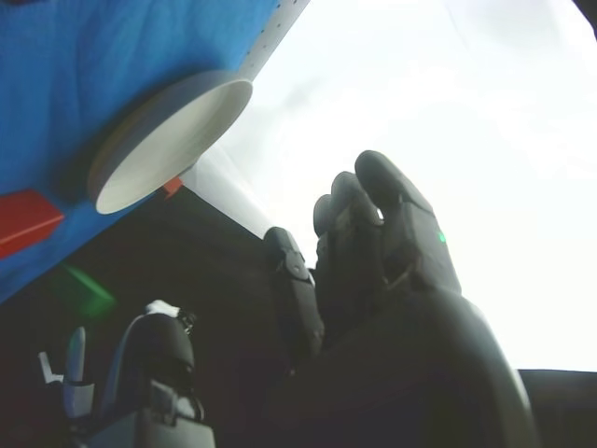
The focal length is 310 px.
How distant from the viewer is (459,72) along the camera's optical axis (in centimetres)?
36.5

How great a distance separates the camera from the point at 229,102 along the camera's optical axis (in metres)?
0.354

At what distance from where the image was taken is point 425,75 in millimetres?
379

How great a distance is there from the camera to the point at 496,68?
34.9cm

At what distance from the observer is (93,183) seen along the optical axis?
0.243 metres

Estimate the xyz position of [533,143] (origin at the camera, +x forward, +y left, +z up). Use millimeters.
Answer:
(382, -267, 119)

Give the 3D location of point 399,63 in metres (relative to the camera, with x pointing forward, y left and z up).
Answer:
(0.379, -0.099, 0.217)

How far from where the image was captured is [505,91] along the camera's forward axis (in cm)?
36.0

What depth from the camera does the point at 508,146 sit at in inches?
15.52

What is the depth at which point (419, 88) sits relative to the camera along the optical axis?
1.282ft

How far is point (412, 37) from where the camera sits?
35.7cm

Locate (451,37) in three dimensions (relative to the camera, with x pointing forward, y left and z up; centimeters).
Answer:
(34.6, -14.9, 22.8)
